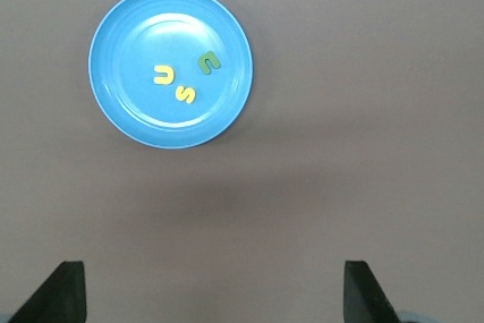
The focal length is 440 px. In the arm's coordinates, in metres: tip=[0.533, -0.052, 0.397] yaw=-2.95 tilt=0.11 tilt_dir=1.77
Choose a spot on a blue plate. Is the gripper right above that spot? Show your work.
Blue plate: pixel (170, 60)
Spot straight below the gripper: (234, 94)
Gap right in the picture ≈ -0.078 m
Gap up in the picture ≈ 0.043 m
Picture right, in the arm's axes = (cos(yaw), sin(yaw)) = (cos(-2.95), sin(-2.95)) = (-0.982, -0.190)
Picture up, in the arm's axes = (-sin(yaw), cos(yaw)) = (0.190, -0.982)
Move = gap right × picture right + gap up × picture up = -0.078 × (-0.982, -0.190) + 0.043 × (0.190, -0.982) = (0.085, -0.027) m
New position = tip + move = (0.533, -0.052) + (0.085, -0.027) = (0.618, -0.079) m
Distance to move = √(0.085² + (-0.027)²) = 0.089 m
Lined up (within 0.02 m)? 0.089 ≥ 0.02, so no
